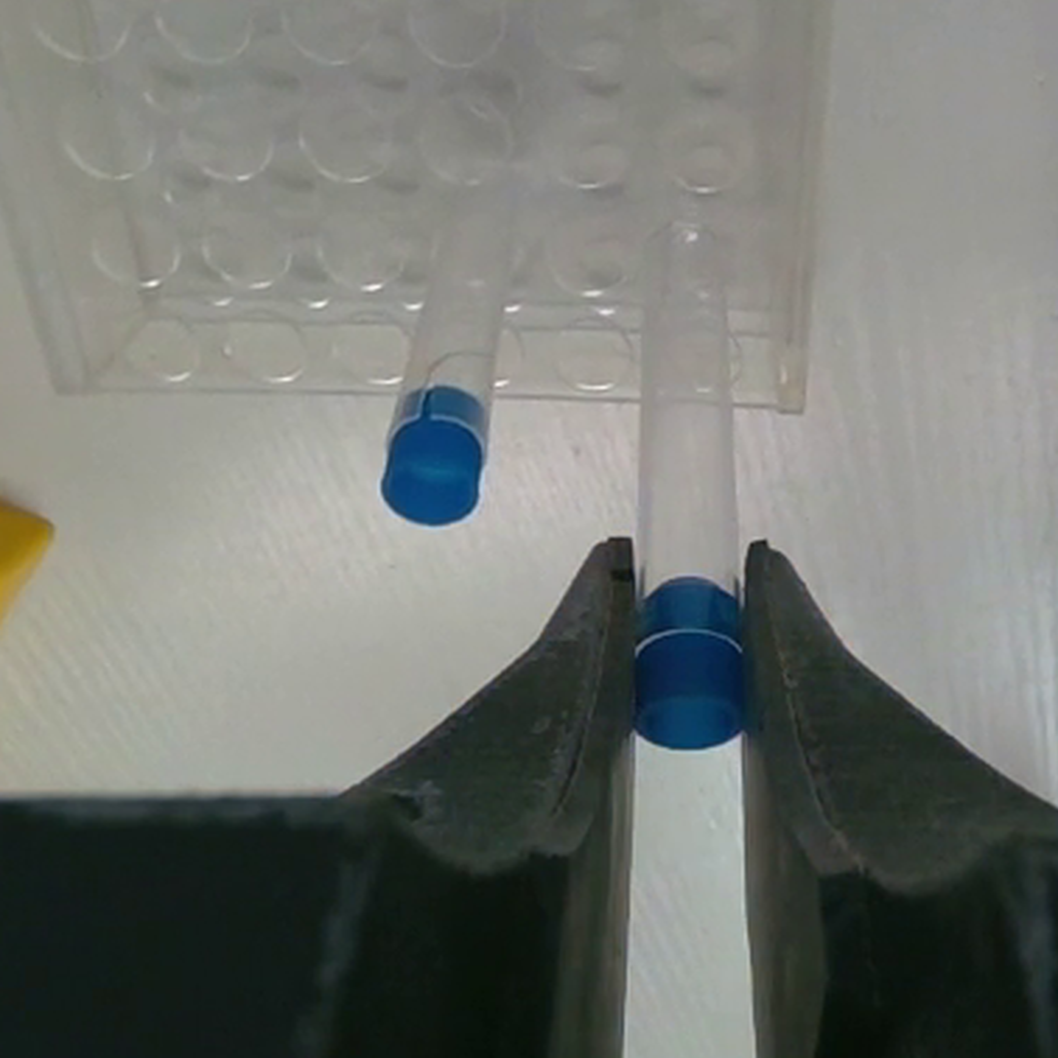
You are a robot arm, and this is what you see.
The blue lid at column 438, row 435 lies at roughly 159 mm from the camera.
